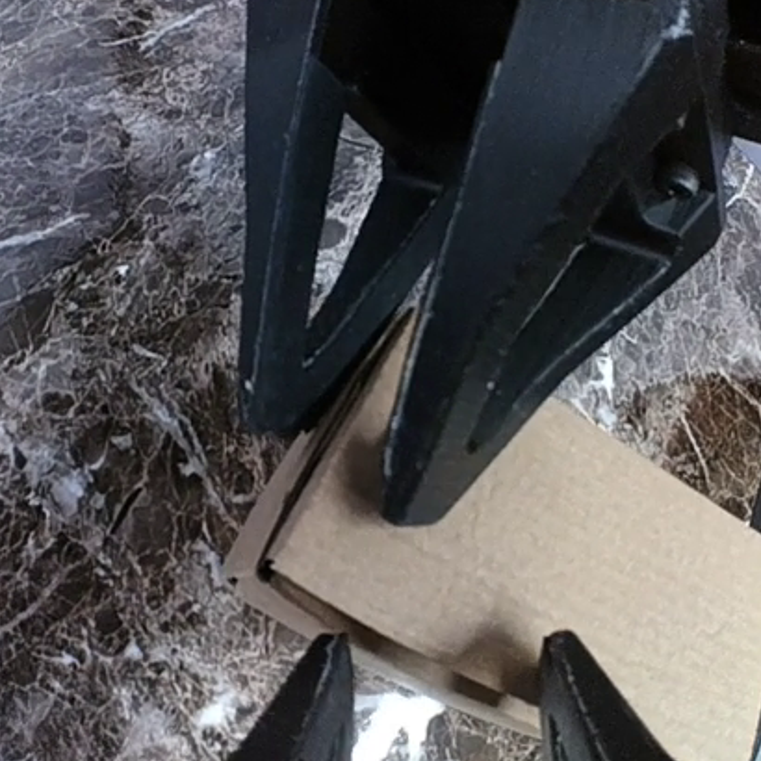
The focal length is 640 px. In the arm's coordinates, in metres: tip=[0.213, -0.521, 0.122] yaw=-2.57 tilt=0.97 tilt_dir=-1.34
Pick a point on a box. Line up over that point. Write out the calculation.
Box: at (574, 535)
Spot straight below the gripper: (452, 661)
Gap right in the picture ≈ 0.023 m
Gap up in the picture ≈ 0.022 m
Picture right, in the arm's axes = (cos(yaw), sin(yaw)) = (cos(-2.57), sin(-2.57)) = (-0.841, -0.541)
Picture up, in the arm's axes = (-sin(yaw), cos(yaw)) = (0.541, -0.841)
Move = gap right × picture right + gap up × picture up = 0.023 × (-0.841, -0.541) + 0.022 × (0.541, -0.841) = (-0.007, -0.031) m
Target = tip + move = (0.213, -0.521) + (-0.007, -0.031) = (0.206, -0.552) m
Length of the move = √((-0.007)² + (-0.031)²) = 0.032 m
Lined up already (within 0.02 m)? 0.032 ≥ 0.02, so no
